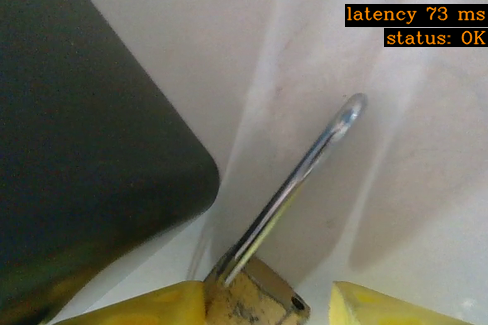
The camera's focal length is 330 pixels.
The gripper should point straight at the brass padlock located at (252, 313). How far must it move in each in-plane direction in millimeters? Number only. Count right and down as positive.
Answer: (-4, 1)
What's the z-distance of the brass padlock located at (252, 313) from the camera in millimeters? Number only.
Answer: 90
